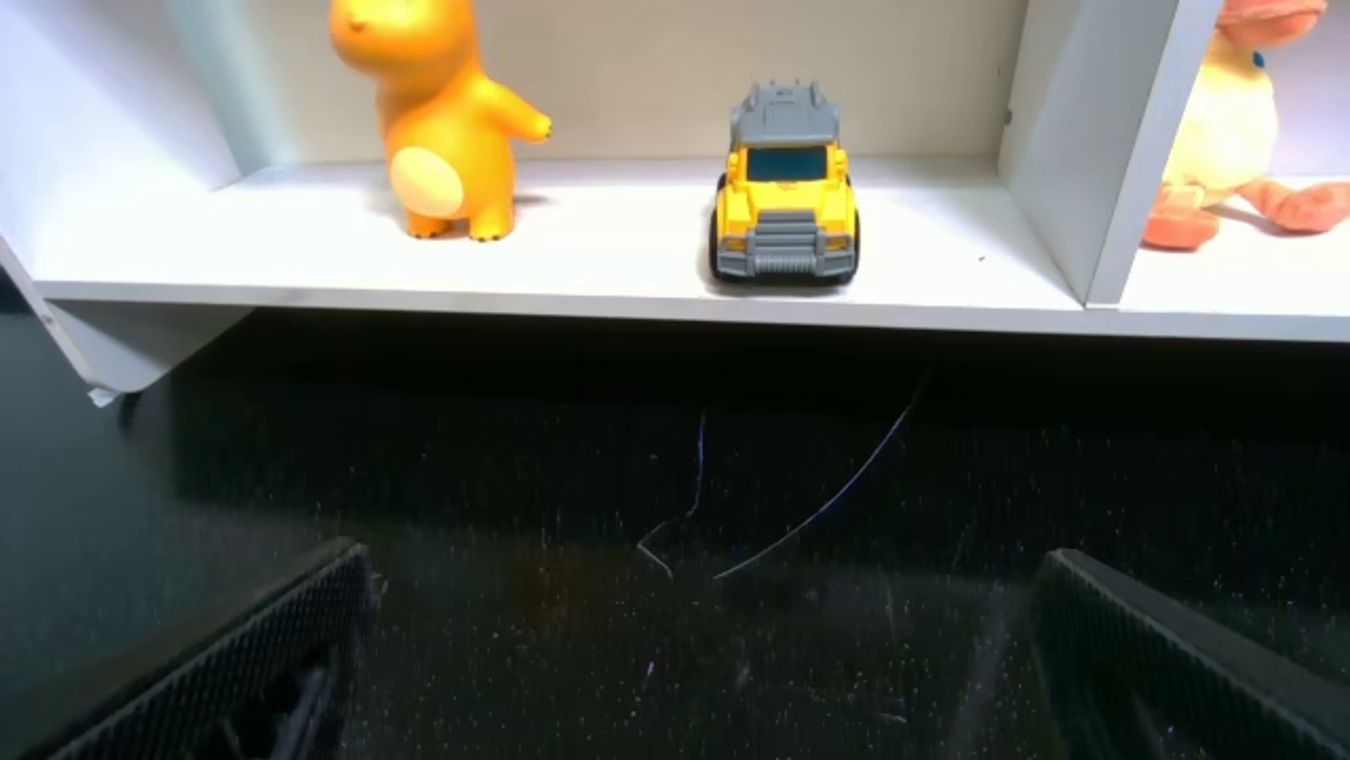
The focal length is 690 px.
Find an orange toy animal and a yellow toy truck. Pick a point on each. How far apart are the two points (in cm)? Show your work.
Orange toy animal: at (452, 117), depth ≈ 32.7 cm
Yellow toy truck: at (785, 235), depth ≈ 26.8 cm
Gap in the image plane ≈ 16.4 cm
Depth gap = 32.7 - 26.8 = 5.9 cm
Total distance = sqrt(gap in the image plane^2 + depth gap^2) = sqrt(16.4^2 + 5.9^2) = 17.4 cm
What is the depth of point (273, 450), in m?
0.377
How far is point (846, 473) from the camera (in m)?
0.329
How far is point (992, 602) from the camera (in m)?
0.264
